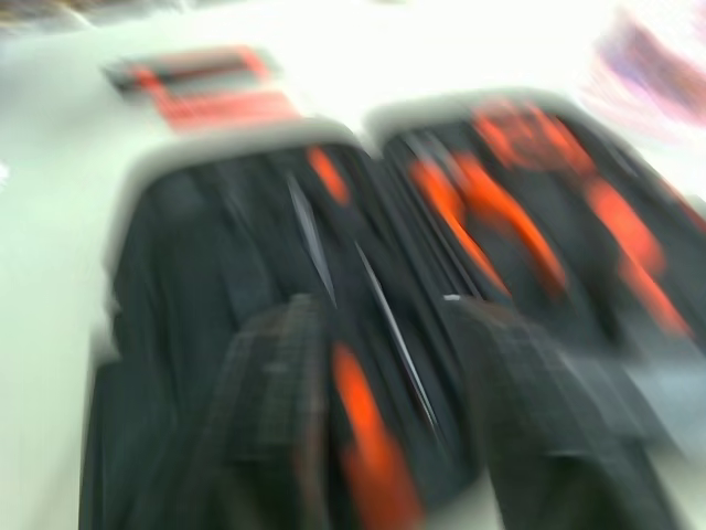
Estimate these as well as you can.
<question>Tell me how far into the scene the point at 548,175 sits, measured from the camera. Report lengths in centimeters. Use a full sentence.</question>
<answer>The point at 548,175 appears at a camera distance of 24.3 centimeters.</answer>
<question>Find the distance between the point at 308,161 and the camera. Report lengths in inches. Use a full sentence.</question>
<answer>The point at 308,161 has a depth from the camera of 10.1 inches.</answer>
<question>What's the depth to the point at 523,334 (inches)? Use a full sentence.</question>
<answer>The range from the camera to the point at 523,334 is 2.7 inches.</answer>
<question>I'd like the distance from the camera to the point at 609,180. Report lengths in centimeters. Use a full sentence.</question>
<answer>Looking through the camera, the point at 609,180 is about 24.3 centimeters away.</answer>
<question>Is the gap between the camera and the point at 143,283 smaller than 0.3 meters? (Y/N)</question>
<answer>Y</answer>
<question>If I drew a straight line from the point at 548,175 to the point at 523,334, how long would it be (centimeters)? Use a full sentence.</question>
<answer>The point at 523,334 lies at a distance from the point at 548,175 of about 20.5 centimeters.</answer>
